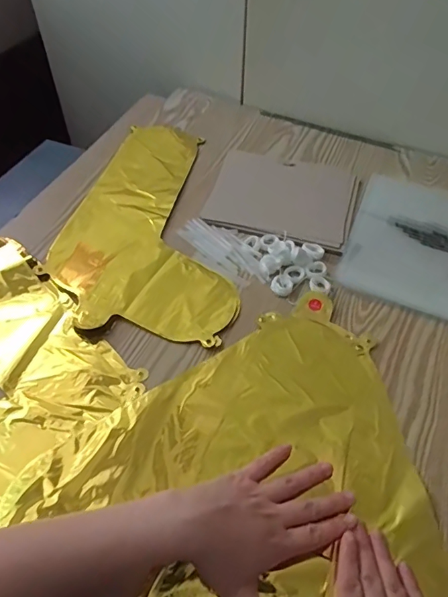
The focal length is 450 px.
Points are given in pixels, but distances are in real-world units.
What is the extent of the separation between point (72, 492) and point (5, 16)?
3.828ft

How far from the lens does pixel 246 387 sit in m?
0.464

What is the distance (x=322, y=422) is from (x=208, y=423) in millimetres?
112

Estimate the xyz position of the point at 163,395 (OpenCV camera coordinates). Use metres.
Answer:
(-0.062, 0.099, 0.459)

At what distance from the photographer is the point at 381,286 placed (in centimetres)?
55.3

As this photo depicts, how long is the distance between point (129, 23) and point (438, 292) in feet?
3.526

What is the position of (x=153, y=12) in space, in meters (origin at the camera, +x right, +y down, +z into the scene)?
(-0.187, -0.765, 1.206)

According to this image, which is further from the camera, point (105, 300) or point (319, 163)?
point (319, 163)

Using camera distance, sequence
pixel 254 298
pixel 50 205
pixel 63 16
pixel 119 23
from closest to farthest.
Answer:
pixel 254 298, pixel 50 205, pixel 63 16, pixel 119 23

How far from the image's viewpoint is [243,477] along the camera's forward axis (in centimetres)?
38.8

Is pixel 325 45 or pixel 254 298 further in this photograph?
pixel 325 45

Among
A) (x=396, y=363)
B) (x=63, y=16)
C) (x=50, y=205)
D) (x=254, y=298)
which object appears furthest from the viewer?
(x=63, y=16)

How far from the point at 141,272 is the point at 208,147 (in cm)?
29.1

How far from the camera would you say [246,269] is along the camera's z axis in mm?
568

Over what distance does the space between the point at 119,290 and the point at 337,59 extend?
52.7cm

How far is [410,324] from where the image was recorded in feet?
1.714

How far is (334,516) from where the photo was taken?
380 mm

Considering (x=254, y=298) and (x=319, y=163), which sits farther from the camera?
(x=319, y=163)

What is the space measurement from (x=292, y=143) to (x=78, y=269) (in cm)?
42.3

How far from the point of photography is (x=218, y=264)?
57.5cm

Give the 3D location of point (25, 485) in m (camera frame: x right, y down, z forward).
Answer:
(-0.176, 0.165, 0.400)

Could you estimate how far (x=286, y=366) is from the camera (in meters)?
0.479

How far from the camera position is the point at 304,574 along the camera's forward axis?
362mm
